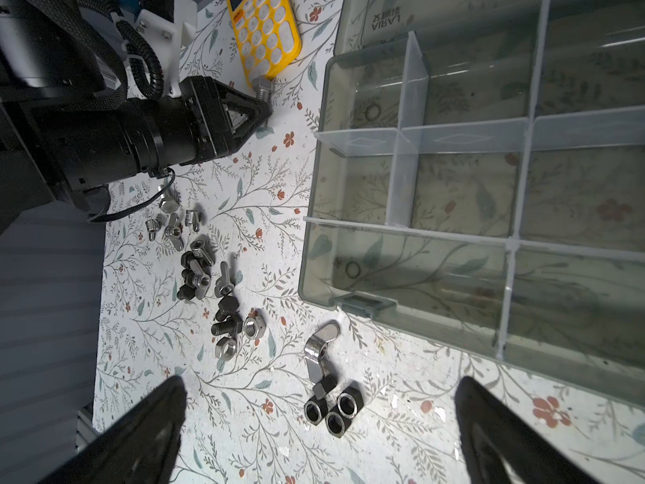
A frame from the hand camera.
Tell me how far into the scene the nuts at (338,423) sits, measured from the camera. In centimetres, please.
26.0
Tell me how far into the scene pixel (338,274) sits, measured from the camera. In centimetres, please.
27.1
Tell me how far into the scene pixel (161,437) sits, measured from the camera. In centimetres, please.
7.7
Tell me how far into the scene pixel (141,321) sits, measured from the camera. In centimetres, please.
47.6
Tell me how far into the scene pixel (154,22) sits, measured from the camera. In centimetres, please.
23.0
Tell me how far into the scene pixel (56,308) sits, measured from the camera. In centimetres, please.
57.8
